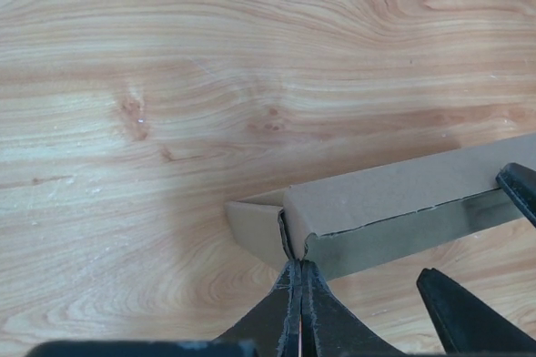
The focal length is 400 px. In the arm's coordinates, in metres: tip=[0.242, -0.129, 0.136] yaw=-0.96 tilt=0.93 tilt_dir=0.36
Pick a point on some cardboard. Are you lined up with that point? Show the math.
Cardboard: at (349, 220)
Spot straight below the gripper: (242, 246)
Offset right in the picture ≈ 0.015 m
Offset up in the picture ≈ 0.019 m
Picture right, in the arm's axes = (cos(yaw), sin(yaw)) = (cos(-0.96), sin(-0.96)) = (0.574, -0.819)
Picture up, in the arm's axes = (-sin(yaw), cos(yaw)) = (0.819, 0.574)
Move = offset right × picture right + offset up × picture up = 0.015 × (0.574, -0.819) + 0.019 × (0.819, 0.574) = (0.024, -0.001) m
Goal = tip + move = (0.242, -0.129) + (0.024, -0.001) = (0.266, -0.130) m
Length of the move = √(0.024² + (-0.001)²) = 0.024 m
Lined up (within 0.02 m)? 0.024 ≥ 0.02, so no
